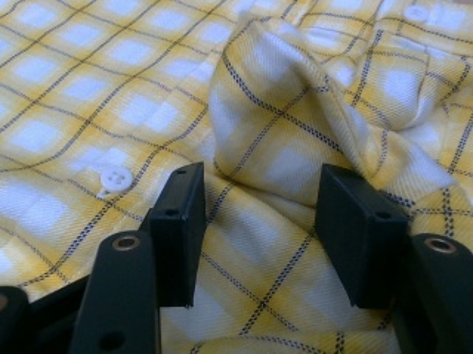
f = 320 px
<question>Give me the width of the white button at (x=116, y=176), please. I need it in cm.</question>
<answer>1cm</answer>
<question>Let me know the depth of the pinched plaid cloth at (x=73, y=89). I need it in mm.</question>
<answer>138mm</answer>
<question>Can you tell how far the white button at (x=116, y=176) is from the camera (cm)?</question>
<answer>11cm</answer>
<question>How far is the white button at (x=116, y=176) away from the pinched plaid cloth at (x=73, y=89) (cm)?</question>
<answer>5cm</answer>
